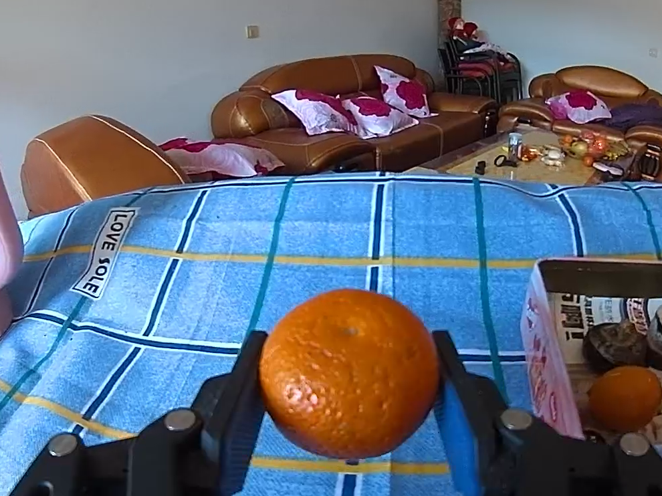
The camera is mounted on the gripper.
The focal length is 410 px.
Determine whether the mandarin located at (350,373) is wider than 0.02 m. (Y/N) Y
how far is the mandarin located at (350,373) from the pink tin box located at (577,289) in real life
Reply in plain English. Best guess: 0.225 m.
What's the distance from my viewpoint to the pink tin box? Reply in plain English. That's 0.248 m.
